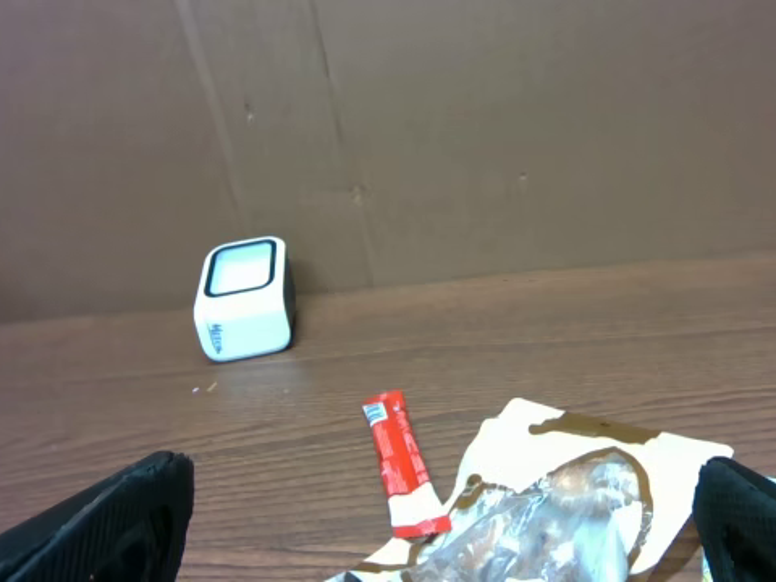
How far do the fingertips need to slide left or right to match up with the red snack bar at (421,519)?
From here, 0.6 in left.
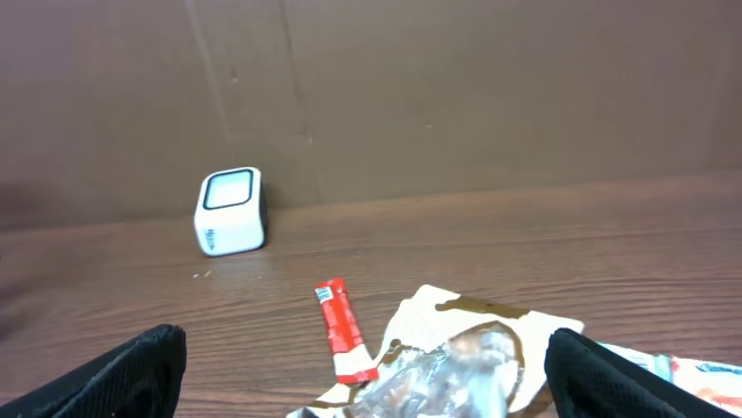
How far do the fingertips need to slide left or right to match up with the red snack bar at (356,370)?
From here, 0.4 in left.
